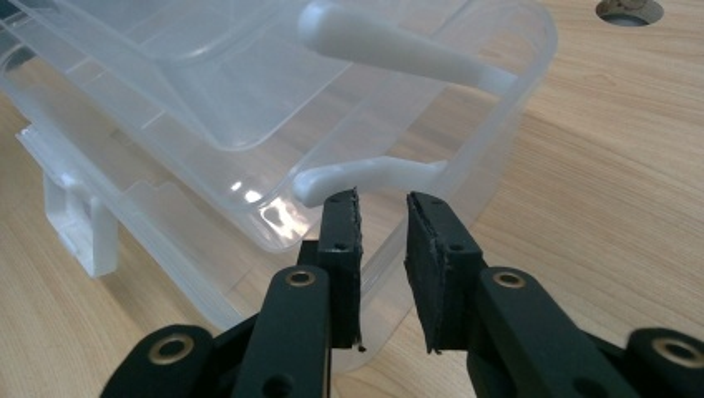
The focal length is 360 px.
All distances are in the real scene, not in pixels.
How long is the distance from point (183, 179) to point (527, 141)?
0.255m

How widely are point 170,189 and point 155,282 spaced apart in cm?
7.6

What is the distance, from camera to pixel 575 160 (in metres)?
0.235

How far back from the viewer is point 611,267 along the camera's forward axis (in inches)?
7.59

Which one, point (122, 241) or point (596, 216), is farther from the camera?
point (122, 241)

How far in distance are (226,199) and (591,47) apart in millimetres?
316

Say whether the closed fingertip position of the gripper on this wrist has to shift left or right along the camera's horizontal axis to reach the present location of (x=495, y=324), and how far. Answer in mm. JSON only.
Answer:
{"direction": "right", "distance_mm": 17}

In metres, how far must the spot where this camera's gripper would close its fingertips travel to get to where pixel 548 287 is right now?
0.132

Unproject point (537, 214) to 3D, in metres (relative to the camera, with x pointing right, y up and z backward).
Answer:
(0.113, -0.009, -0.217)

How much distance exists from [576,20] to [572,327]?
355 mm

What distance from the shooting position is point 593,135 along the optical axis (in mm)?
244

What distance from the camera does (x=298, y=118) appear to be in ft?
0.970

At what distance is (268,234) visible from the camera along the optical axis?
0.238 m

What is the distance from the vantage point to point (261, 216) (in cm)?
24.7

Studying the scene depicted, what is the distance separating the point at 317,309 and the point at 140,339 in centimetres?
19.9

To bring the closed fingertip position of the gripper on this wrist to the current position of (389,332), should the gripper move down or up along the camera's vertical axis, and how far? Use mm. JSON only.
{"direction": "down", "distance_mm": 61}

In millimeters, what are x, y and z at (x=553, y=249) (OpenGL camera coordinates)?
(115, -28, -204)

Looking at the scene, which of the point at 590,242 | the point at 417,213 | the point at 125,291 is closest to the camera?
the point at 417,213

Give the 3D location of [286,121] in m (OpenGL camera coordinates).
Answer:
(-0.052, 0.064, -0.294)

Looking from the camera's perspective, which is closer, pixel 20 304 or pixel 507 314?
pixel 507 314

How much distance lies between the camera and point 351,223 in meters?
0.090

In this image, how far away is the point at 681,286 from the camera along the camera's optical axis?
7.19 inches

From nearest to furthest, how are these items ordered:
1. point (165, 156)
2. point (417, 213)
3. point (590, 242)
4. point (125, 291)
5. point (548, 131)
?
1. point (417, 213)
2. point (590, 242)
3. point (125, 291)
4. point (548, 131)
5. point (165, 156)

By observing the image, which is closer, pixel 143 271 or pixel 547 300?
pixel 547 300

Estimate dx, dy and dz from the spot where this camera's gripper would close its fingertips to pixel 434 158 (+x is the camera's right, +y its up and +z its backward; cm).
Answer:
(5.0, 3.7, -14.0)

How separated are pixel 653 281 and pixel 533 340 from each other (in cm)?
18.5

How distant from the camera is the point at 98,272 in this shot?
178 mm
